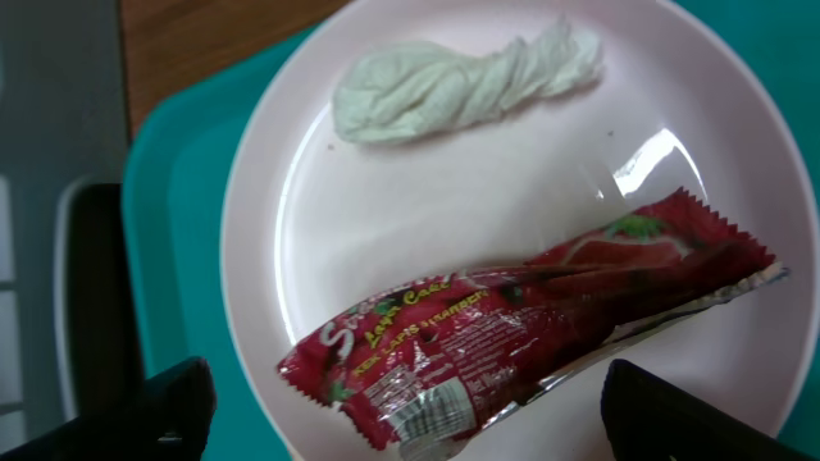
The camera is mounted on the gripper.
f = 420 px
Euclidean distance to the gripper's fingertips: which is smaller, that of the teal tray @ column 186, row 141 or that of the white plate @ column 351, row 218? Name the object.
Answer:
the white plate
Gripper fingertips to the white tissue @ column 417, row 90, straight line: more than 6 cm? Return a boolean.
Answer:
true
